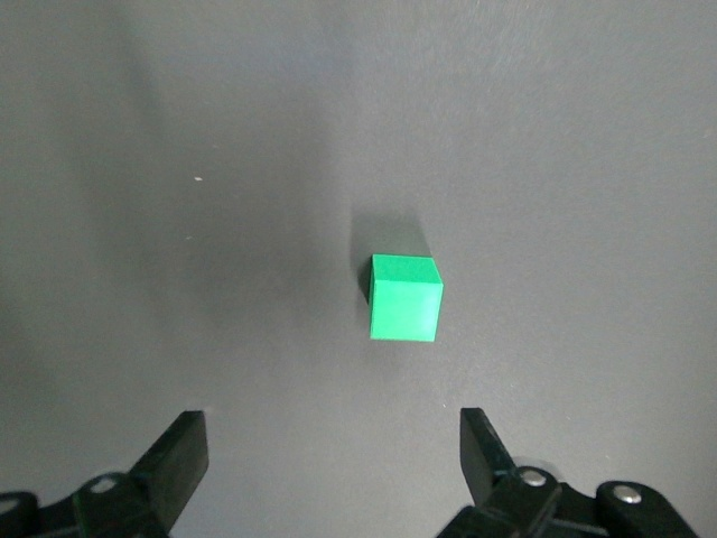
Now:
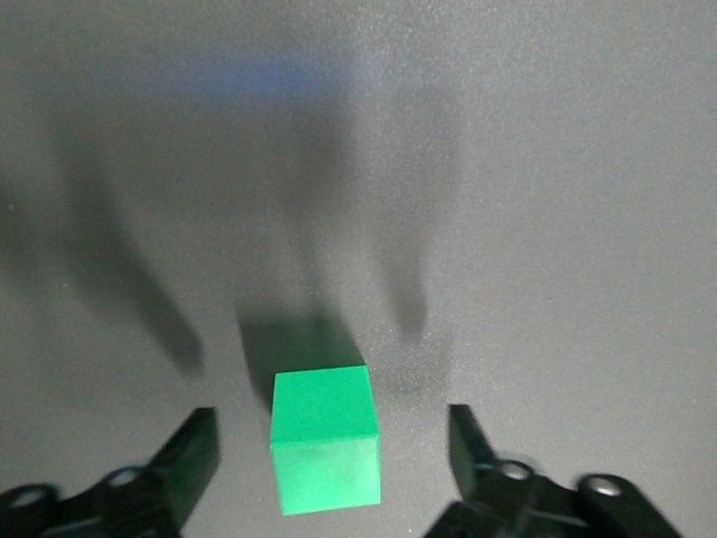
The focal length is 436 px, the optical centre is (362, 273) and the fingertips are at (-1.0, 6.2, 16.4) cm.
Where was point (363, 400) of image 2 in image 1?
[431, 270]
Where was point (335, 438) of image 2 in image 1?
[415, 282]
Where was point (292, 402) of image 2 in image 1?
[386, 265]
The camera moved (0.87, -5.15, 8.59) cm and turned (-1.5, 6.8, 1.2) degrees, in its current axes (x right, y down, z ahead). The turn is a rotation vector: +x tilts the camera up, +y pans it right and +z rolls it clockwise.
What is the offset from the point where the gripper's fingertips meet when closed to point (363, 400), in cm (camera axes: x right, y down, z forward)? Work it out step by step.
Same point in image 1: (431, 270)
Lens distortion: small
Without the rotation = (431, 270) rotated by (1.5, -6.8, -1.2) degrees = (379, 258)
Disparity in y = 258 - 400 = -142 px
Pixels from centre = 258 - 273 = -15 px
Depth = (focal length * move down - pixels from centre * move ahead) / disparity = (436 * (-5.15) - (-15) * 8.59) / (-142) = (-2245.4 - (-128.85)) / (-142) = -2116.55 / (-142) = 14.9 cm
Right of the camera = (x - centre x) * depth / focal length = (363 - 362) * 14.9 / 436 = 0.0 cm
Down from the camera = (y - centre y) * depth / focal length = (400 - 273) * 14.9 / 436 = 4.3 cm
Offset = (right, down, depth) - fingertips = (0.0, 4.3, 14.9) - (-1.0, 6.2, 16.4) = (1.0, -1.9, -1.5) cm
Between the fingers? no
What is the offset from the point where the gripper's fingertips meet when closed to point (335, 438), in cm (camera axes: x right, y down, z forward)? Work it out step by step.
Same point in image 1: (415, 282)
Lens distortion: small
Without the rotation = (415, 282) rotated by (1.5, -6.8, -1.2) degrees = (363, 270)
Disparity in y = 270 - 438 = -168 px
Pixels from centre = 270 - 273 = -3 px
Depth = (focal length * move down - pixels from centre * move ahead) / disparity = (436 * (-5.15) - (-3) * 8.59) / (-168) = (-2245.4 - (-25.77)) / (-168) = -2219.63 / (-168) = 13.2 cm
Right of the camera = (x - centre x) * depth / focal length = (335 - 362) * 13.2 / 436 = -0.8 cm
Down from the camera = (y - centre y) * depth / focal length = (438 - 273) * 13.2 / 436 = 5.0 cm
Offset = (right, down, depth) - fingertips = (-0.8, 5.0, 13.2) - (-1.0, 6.2, 16.4) = (0.2, -1.2, -3.2) cm
Between the fingers? maybe
